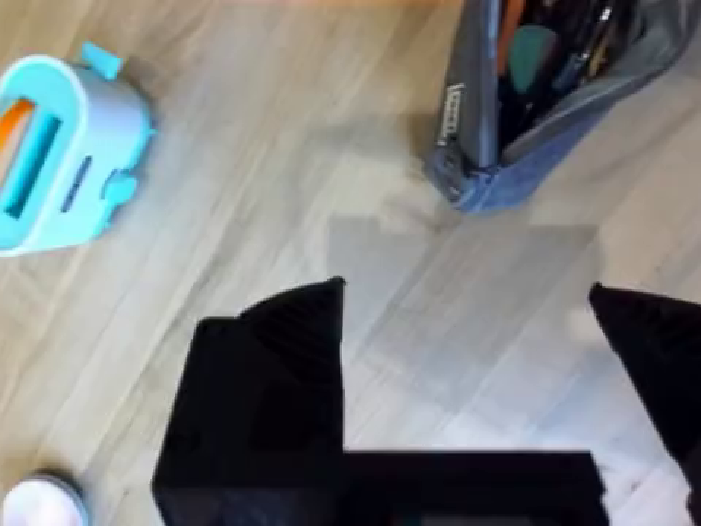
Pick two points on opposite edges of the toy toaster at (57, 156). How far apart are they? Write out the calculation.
Physical size ≈ 14.5 cm
Opposite edges: (19, 253), (101, 48)
Size in the image = √((101 - 19)² + (253 - 48)²) = 221 px
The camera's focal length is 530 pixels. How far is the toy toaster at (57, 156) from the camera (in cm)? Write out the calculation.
Depth = focal length × physical size / size in the image = 530 × 14.5 / 221 = 34.8 cm
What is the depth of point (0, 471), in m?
0.496
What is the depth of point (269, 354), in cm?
14.8
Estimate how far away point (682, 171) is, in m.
0.357
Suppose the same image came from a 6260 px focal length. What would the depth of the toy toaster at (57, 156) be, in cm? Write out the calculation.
Depth = focal length × physical size / size in the image = 6260 × 14.5 / 221 = 410.7 cm
